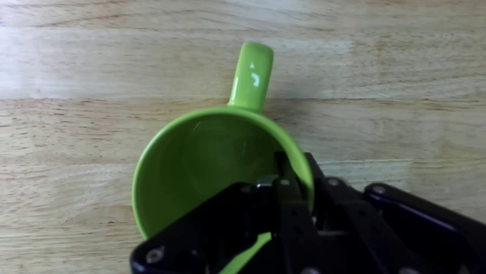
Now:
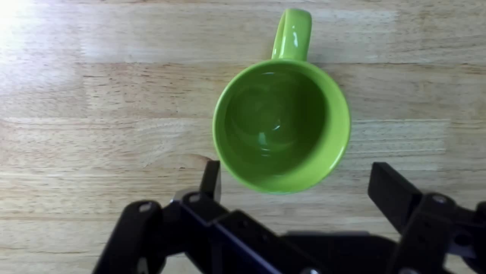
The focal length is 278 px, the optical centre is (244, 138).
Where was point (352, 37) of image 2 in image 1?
[304, 70]
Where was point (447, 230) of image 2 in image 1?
on the gripper
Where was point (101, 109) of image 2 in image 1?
[3, 156]
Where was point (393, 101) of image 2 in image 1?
[351, 140]
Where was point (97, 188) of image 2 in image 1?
[3, 250]
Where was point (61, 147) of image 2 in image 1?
out of view
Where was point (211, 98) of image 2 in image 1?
[143, 140]
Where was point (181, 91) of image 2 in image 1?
[105, 132]
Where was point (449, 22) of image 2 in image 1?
[408, 55]
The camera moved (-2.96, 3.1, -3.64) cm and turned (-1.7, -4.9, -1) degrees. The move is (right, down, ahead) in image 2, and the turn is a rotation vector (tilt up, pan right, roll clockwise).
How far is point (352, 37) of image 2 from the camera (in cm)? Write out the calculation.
In image 1: (304, 70)
Lens distortion: small
Without the rotation = (304, 70) rotated by (1.7, 4.9, 1) degrees = (331, 61)
Parallax in y = 61 - 37 = 24 px
Pixels from centre = 61 - 138 = -77 px
Depth = (focal length * move down - pixels from centre * move ahead) / parallax = (278 * 3.1 - (-77) * (-3.64)) / 24 = (861.8 - 280.28) / 24 = 581.52 / 24 = 24.2 cm
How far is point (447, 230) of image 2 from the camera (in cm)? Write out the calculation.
In image 1: it moves with the camera, so can't triangulate
Depth ≈ 9.0 cm
